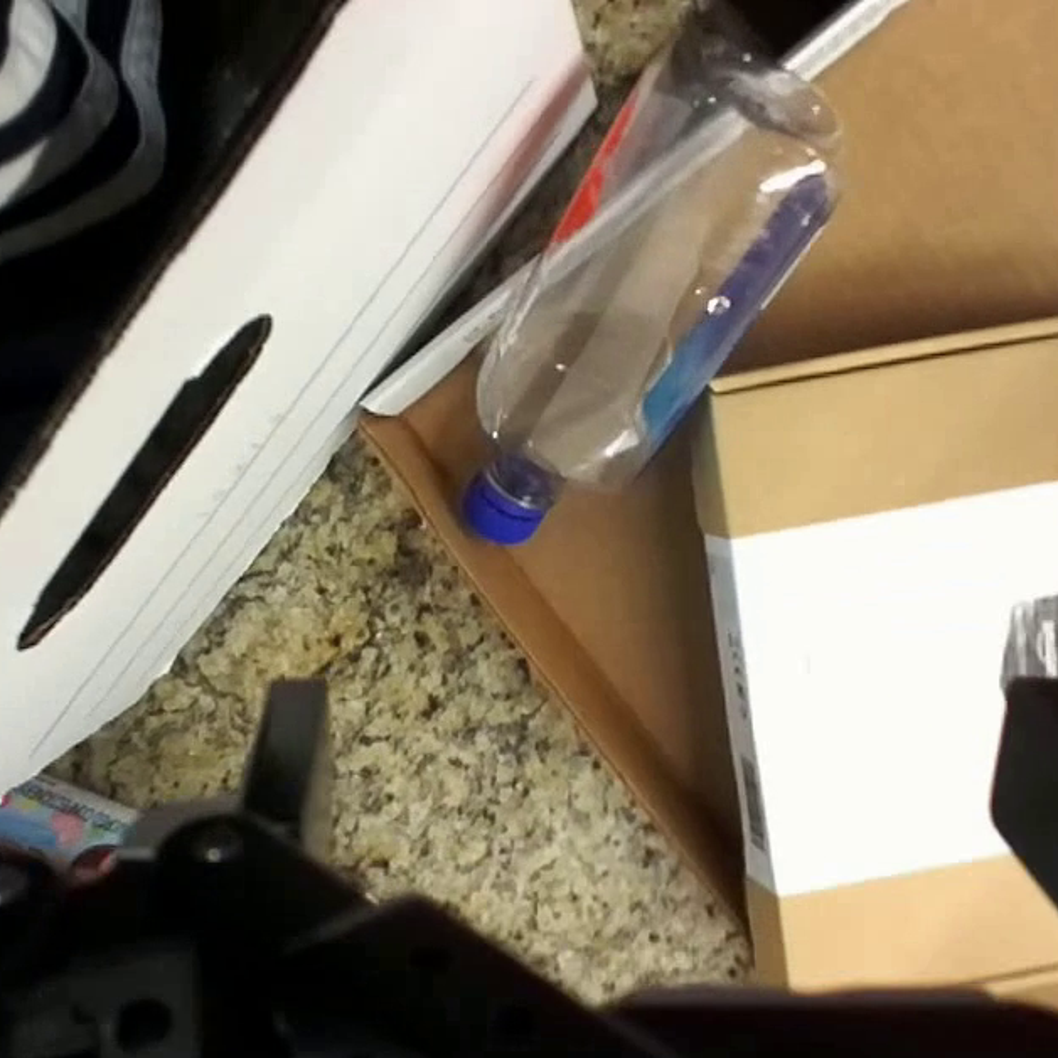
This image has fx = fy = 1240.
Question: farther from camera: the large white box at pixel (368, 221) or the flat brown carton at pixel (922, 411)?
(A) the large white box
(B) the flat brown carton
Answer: (B)

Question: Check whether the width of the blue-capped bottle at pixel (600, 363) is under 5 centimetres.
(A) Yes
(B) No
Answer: (B)

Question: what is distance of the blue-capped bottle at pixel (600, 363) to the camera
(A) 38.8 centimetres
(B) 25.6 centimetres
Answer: (A)

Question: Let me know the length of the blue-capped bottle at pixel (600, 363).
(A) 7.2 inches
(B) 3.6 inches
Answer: (A)

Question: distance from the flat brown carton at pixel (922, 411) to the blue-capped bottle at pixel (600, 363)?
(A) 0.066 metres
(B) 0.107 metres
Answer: (B)

